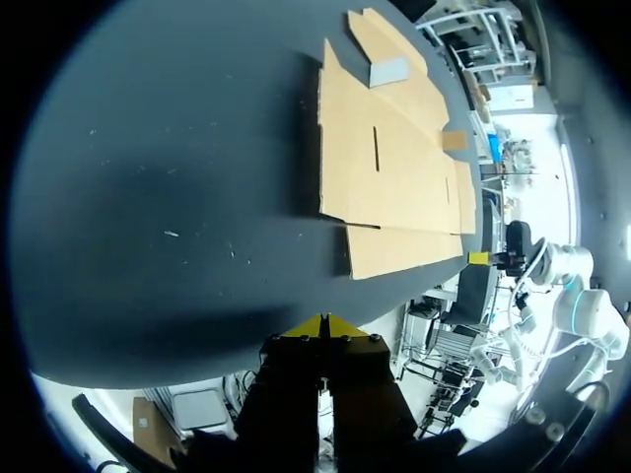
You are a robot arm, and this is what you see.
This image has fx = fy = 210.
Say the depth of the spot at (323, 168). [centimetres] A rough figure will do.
The camera is 11 cm from the spot at (323, 168).

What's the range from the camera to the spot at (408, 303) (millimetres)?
I'd say 1598 mm.

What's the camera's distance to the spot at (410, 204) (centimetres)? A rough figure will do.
Around 20 cm.

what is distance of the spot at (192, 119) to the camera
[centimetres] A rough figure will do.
Looks like 8 cm.

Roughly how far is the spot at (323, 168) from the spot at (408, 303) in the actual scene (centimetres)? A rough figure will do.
roughly 174 cm

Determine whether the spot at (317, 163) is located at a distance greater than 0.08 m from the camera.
Yes

